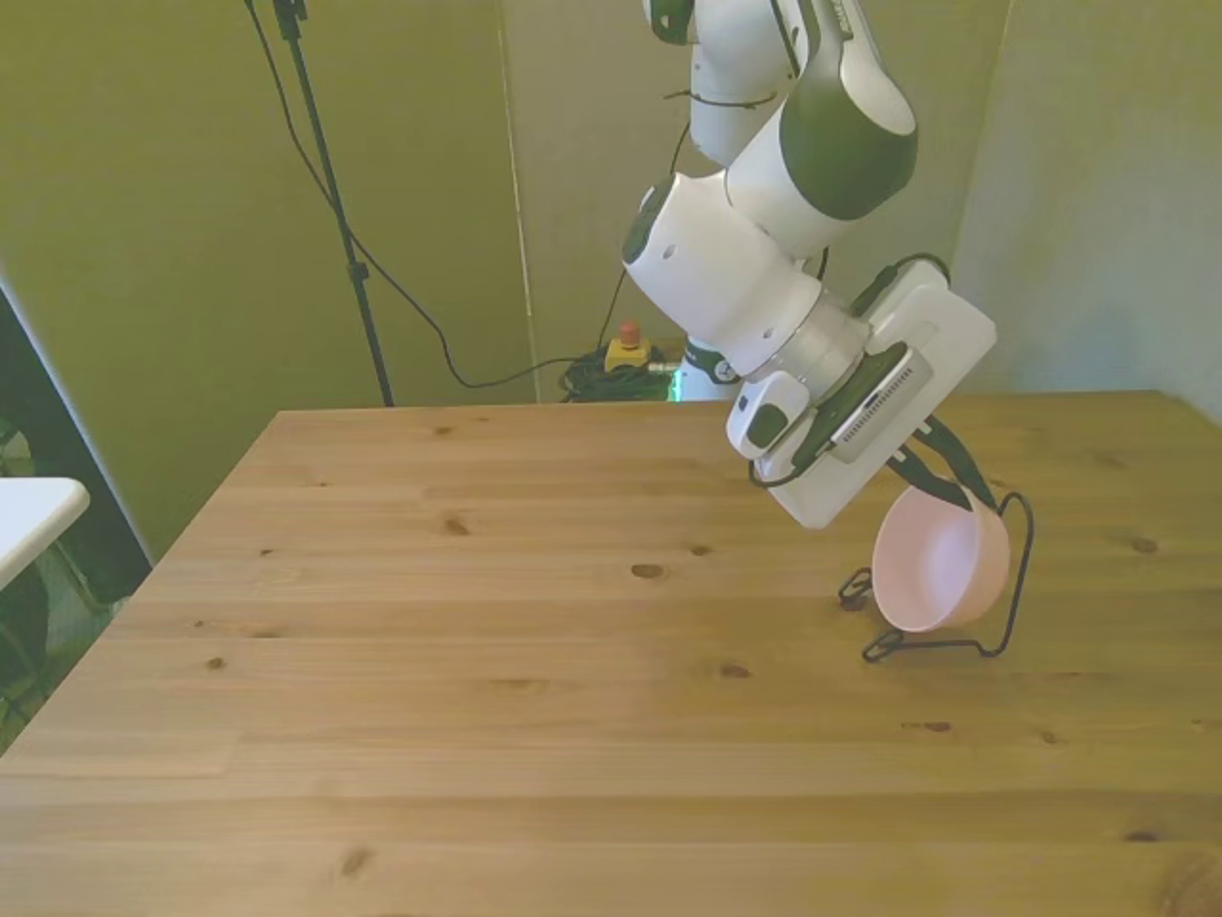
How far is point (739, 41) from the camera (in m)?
0.636
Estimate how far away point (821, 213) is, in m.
0.513
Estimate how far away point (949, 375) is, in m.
0.539
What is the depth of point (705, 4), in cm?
65.4
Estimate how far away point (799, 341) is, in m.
0.510
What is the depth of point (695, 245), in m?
0.497
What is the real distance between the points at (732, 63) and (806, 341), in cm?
31.0
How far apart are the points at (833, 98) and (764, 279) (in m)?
0.117
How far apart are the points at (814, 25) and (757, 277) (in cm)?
18.7
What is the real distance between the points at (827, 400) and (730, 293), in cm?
10.7
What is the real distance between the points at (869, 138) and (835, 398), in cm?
16.9
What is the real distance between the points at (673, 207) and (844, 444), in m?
0.210
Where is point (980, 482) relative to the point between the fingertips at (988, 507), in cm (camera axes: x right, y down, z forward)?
-1.4, -2.0, -1.7
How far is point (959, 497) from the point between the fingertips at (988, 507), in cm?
3.2
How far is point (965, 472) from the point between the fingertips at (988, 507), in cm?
4.2
